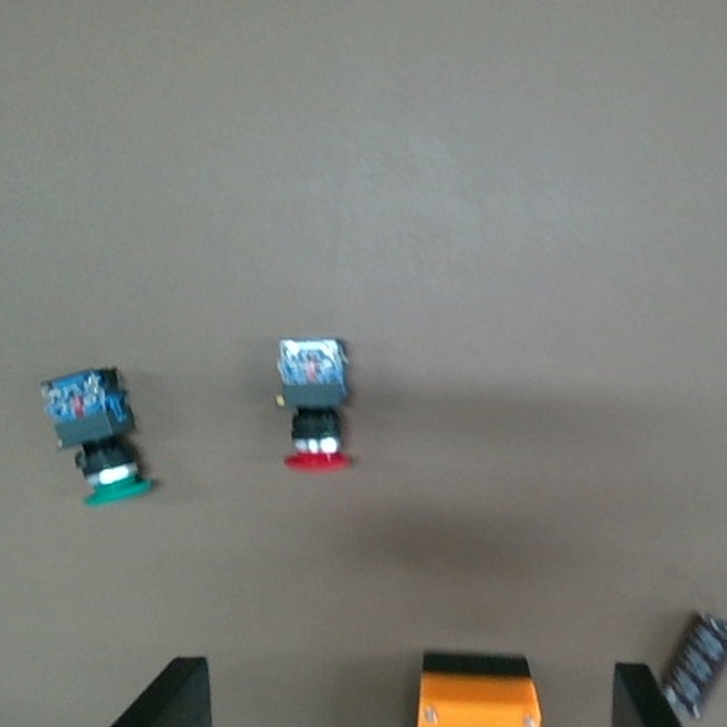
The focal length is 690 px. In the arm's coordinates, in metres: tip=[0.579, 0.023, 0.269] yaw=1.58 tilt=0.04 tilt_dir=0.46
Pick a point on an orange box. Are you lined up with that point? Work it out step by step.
Orange box: at (480, 715)
Going straight down, the gripper lands at: (433, 456)
Offset right in the image ≈ 0.027 m
Offset up in the image ≈ -0.147 m
Image right, in the arm's axes = (cos(yaw), sin(yaw)) = (cos(1.58), sin(1.58)) = (-0.009, 1.000)
Image up, in the arm's axes = (-sin(yaw), cos(yaw)) = (-1.000, -0.009)
Move = offset right × image right + offset up × image up = 0.027 × (-0.009, 1.000) + (-0.147) × (-1.000, -0.009) = (0.147, 0.028) m
Target = tip + move = (0.579, 0.023) + (0.147, 0.028) = (0.726, 0.051) m
Length of the move = √(0.147² + 0.028²) = 0.150 m
Lined up (within 0.02 m)? 0.150 ≥ 0.02, so no
